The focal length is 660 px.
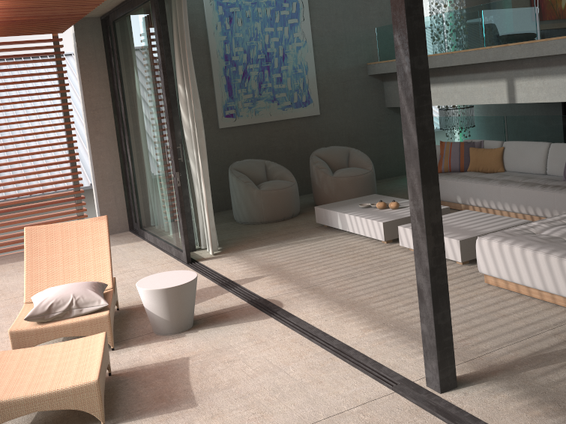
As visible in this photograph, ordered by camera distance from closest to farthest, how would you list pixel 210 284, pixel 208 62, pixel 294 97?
pixel 210 284
pixel 208 62
pixel 294 97

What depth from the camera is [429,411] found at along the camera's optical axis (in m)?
3.59

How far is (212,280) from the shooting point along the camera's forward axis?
645 cm

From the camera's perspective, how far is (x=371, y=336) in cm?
464

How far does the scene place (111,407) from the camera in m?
4.11

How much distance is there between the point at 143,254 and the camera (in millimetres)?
7888

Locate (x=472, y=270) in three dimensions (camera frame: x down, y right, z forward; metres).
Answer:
(0.50, 1.65, 5.81)

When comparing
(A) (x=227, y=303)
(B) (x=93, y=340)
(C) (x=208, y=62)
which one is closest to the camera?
(B) (x=93, y=340)

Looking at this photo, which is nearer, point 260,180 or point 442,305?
point 442,305

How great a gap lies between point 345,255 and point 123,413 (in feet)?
10.6

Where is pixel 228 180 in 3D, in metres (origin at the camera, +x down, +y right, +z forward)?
(-0.47, -0.82, 9.92)

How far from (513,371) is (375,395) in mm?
818

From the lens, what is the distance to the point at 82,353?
4262 mm

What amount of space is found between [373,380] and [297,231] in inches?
161

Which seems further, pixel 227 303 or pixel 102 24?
pixel 102 24

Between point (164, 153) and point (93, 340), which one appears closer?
point (93, 340)

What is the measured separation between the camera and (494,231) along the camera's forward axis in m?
6.03

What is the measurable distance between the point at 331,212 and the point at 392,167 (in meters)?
3.76

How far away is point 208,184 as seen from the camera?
7314mm

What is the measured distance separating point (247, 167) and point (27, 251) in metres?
3.92

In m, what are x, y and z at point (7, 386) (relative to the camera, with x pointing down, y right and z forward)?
(0.98, -1.55, 3.89)

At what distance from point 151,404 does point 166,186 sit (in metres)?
3.67

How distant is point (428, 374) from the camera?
381cm
